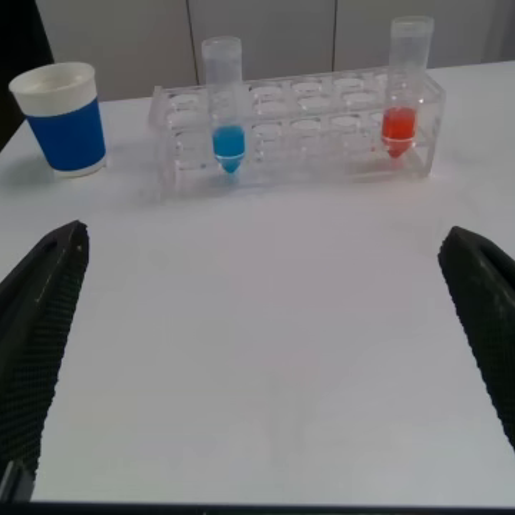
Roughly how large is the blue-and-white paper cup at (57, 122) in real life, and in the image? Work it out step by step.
True size ≈ 10.5 cm
Edges: (49, 64), (65, 172)
Apparent size = √((65 − 49)² + (172 − 64)²) = 109 px
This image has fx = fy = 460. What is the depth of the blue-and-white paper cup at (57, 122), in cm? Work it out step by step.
Depth = focal length × true size / apparent size = 460 × 10.5 / 109 = 44.3 cm
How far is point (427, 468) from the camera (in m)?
0.218
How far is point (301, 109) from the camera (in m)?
0.382
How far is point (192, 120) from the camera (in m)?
0.385
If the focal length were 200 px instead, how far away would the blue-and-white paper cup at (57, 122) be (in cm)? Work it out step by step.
Depth = focal length × true size / apparent size = 200 × 10.5 / 109 = 19.3 cm
